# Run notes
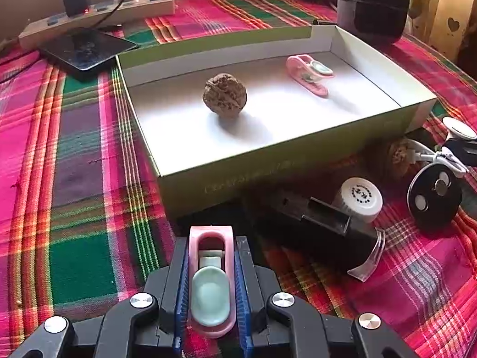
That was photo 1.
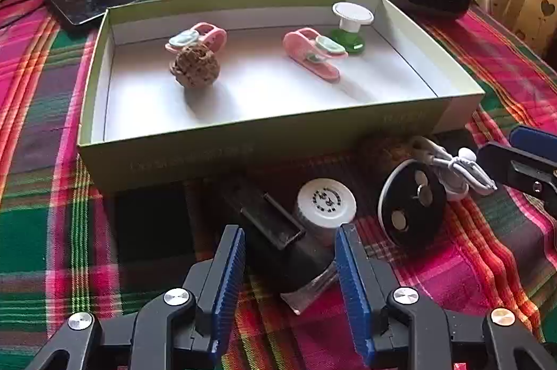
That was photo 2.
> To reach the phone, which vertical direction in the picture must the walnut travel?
up
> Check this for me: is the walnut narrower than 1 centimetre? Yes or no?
no
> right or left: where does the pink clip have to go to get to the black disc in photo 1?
right
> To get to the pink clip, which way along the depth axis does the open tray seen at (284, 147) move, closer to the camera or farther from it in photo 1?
closer
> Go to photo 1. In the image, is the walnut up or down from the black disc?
up
